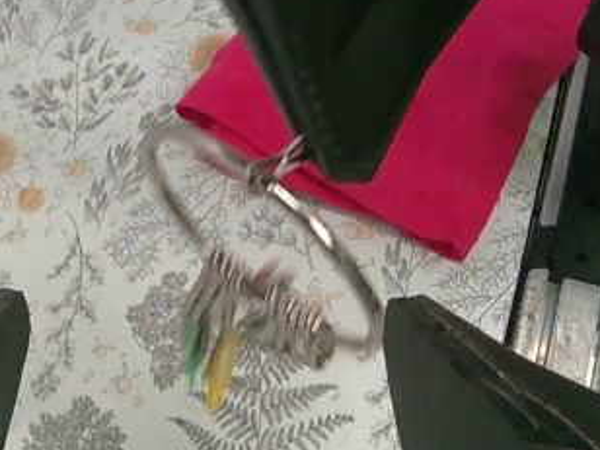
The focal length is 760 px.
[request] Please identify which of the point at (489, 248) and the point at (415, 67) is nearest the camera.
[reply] The point at (415, 67).
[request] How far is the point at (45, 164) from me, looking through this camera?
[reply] Roughly 52.1 cm from the viewpoint.
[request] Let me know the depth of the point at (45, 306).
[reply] Close to 46.3 cm.
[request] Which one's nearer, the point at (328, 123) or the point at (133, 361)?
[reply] That would be the point at (328, 123).
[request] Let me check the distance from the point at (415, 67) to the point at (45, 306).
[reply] Roughly 36.2 cm in a straight line.
